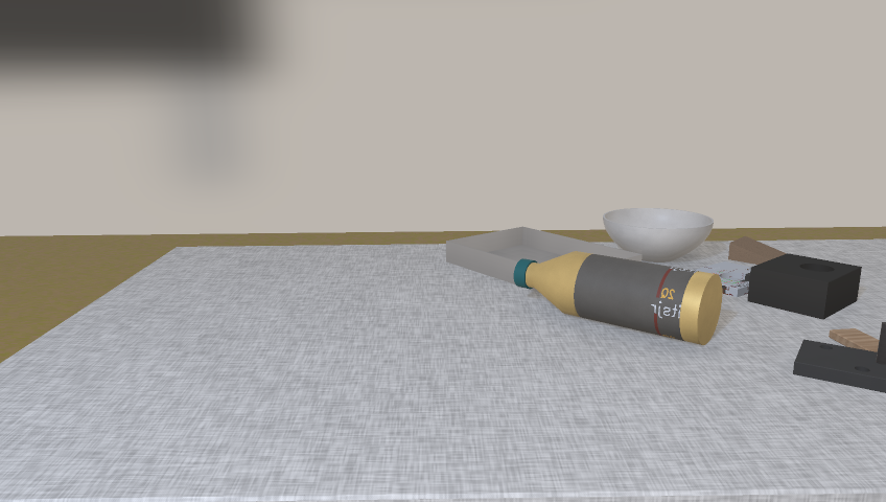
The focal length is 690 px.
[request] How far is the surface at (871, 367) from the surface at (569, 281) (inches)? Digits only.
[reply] 9.9
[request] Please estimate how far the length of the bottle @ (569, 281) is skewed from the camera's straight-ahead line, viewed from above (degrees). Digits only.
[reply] 51
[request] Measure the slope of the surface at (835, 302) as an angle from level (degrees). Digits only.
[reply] 90
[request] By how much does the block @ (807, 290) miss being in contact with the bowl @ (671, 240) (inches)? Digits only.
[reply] 3.9
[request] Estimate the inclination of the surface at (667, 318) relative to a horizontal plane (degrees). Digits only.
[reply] 81
